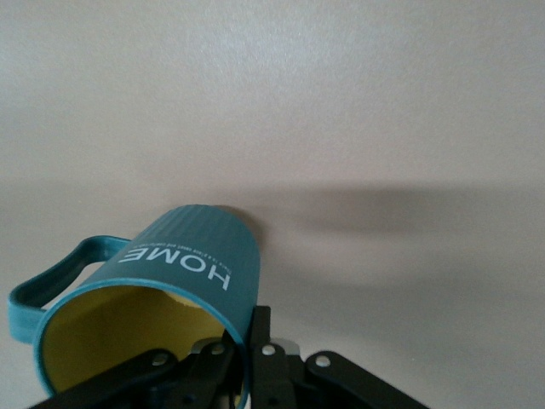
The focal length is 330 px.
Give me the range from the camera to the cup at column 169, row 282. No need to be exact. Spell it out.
twelve centimetres

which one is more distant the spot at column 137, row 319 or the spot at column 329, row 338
the spot at column 329, row 338

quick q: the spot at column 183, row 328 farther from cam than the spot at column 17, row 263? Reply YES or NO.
NO

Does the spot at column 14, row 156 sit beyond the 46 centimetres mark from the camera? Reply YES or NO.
NO

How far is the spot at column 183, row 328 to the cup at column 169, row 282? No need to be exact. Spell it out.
ten centimetres

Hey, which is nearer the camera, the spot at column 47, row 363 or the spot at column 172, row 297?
the spot at column 47, row 363

